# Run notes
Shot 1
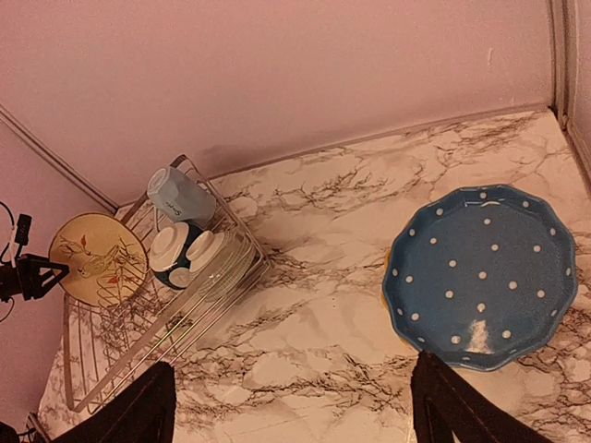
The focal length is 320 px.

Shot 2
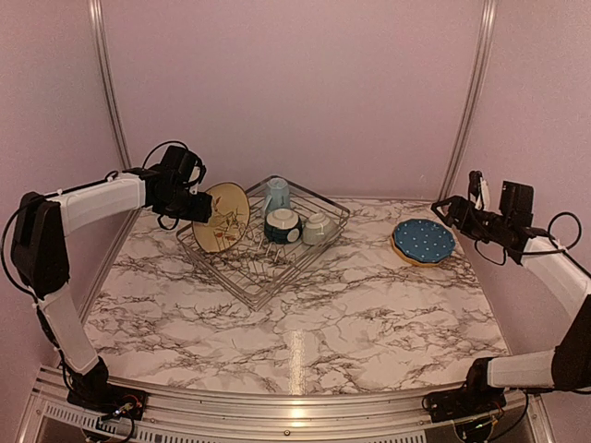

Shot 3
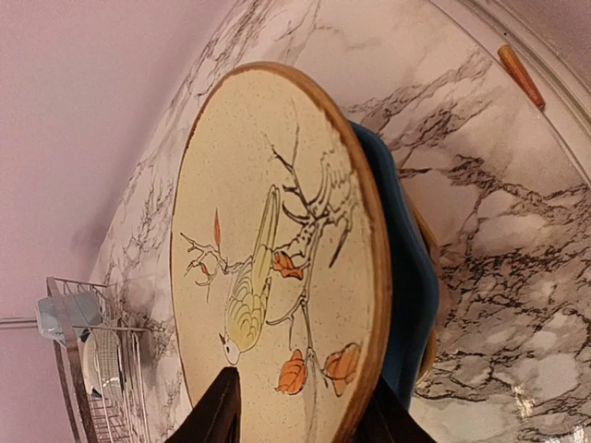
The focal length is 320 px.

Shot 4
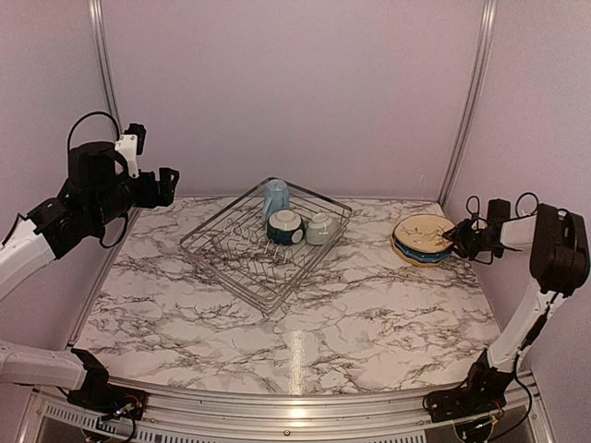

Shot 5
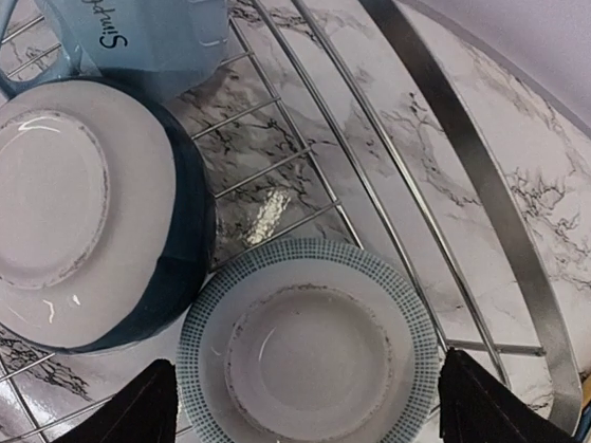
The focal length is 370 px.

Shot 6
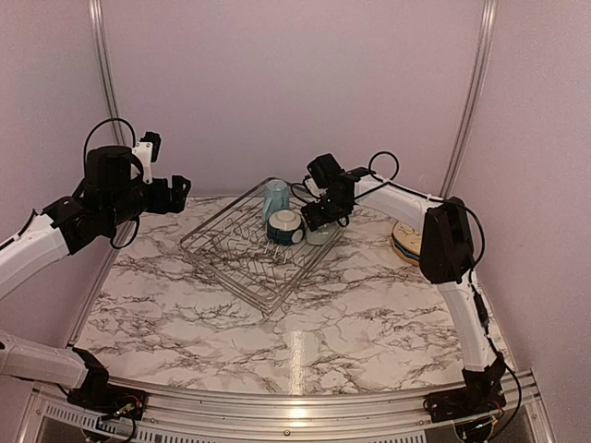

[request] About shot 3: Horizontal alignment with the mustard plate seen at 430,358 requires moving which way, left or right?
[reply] Looks like right.
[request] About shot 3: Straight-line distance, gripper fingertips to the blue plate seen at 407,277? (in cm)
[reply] Close to 4.9 centimetres.
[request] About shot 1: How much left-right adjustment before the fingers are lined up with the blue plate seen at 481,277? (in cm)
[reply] About 18.4 centimetres to the right.
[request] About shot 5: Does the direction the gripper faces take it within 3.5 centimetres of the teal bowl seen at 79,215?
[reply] no
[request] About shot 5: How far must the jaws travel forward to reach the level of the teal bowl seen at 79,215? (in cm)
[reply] 1.8 centimetres from the fingertips.
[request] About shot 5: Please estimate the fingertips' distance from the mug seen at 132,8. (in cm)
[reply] I estimate 12.4 centimetres.
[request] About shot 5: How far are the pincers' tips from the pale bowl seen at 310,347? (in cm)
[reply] I estimate 1.0 centimetres.
